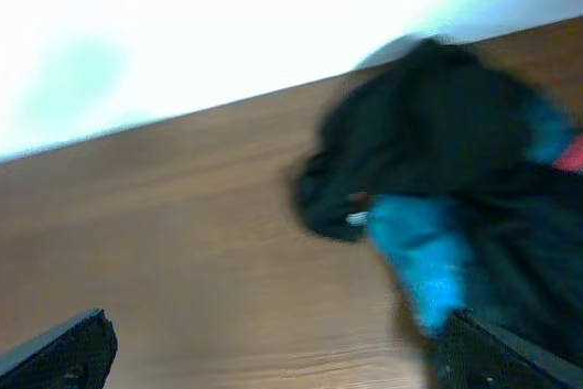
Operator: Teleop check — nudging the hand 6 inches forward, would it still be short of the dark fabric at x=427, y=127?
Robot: yes
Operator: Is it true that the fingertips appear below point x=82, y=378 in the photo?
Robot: no
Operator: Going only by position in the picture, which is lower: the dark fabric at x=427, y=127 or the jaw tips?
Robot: the jaw tips
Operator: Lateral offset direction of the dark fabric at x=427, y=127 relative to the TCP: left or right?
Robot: right
